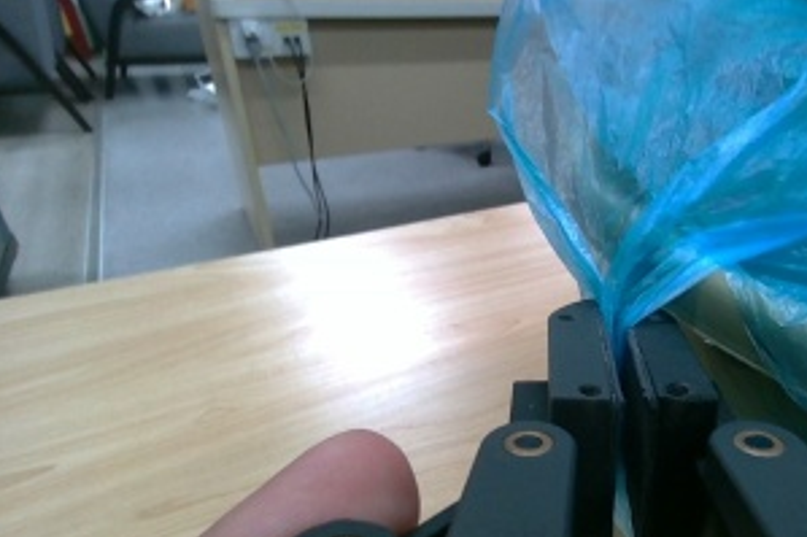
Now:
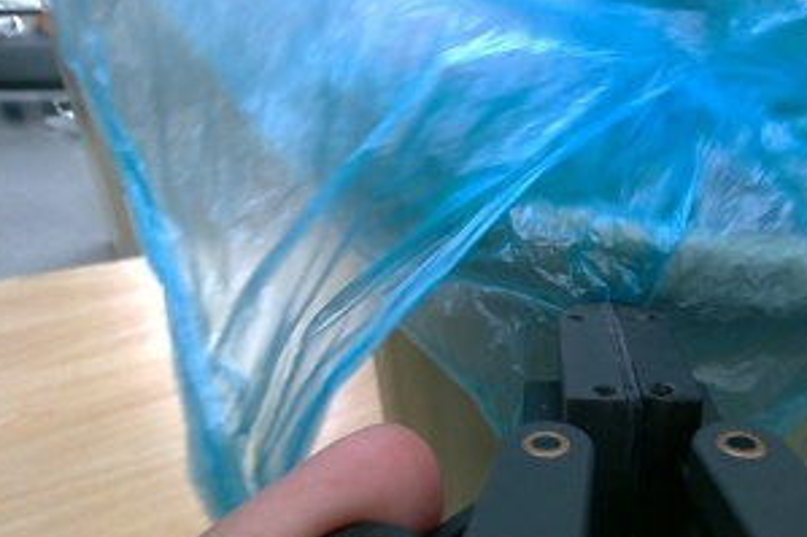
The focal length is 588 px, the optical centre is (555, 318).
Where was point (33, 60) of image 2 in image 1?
[179, 36]
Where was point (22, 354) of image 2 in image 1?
[206, 345]
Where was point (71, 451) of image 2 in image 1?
[257, 452]
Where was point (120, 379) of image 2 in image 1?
[292, 375]
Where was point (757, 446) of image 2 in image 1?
on the gripper
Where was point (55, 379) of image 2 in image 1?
[235, 372]
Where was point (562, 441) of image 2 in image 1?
on the gripper
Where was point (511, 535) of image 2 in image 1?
on the gripper
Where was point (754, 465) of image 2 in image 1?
on the gripper
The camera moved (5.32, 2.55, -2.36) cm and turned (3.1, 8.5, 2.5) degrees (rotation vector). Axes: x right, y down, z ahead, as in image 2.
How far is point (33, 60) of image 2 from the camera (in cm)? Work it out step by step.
In image 1: (179, 36)
Lens distortion: small
Without the rotation = (179, 36) rotated by (-3.1, -8.5, -2.5) degrees = (41, 64)
Disparity in x = 41 - 33 = 8 px, too small to triangulate
Depth by eye ≈ 276.6 cm
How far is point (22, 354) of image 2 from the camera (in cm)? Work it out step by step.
In image 1: (206, 345)
Lens distortion: small
Without the rotation = (206, 345) rotated by (-3.1, -8.5, -2.5) degrees = (76, 401)
Disparity in x = 76 - 22 = 54 px
Pixels from centre = 76 - 555 = -479 px
Depth = (focal length * move right - pixels from centre * move ahead) / disparity = (588 * 5.32 - (-479) * (-2.36)) / 54 = (3128.16 - 1130.44) / 54 = 1997.72 / 54 = 37.0 cm
